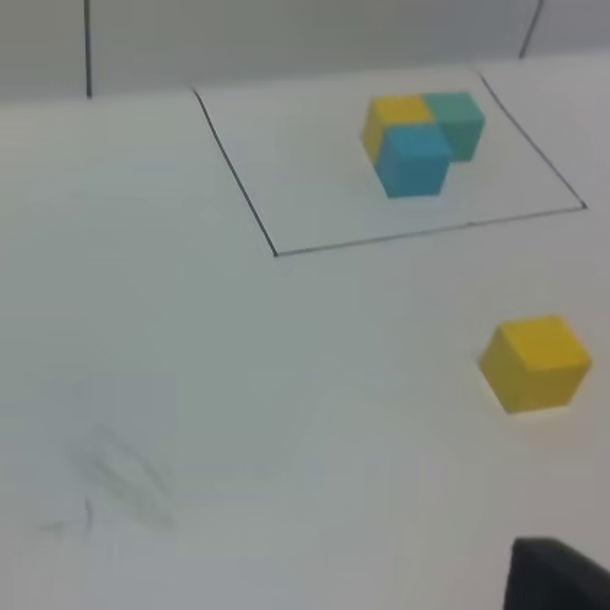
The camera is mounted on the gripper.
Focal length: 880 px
1. Okay, and how long is the teal-green cube at <457, 112> (centimeters)? Digits only.
4.9
2. To pick up the faint scribble at <102, 457>, how wide is it across (centimeters)? Digits only.
2.9
3. What's the depth to the faint scribble at <102, 457> (centimeters)? Digits only.
48.3
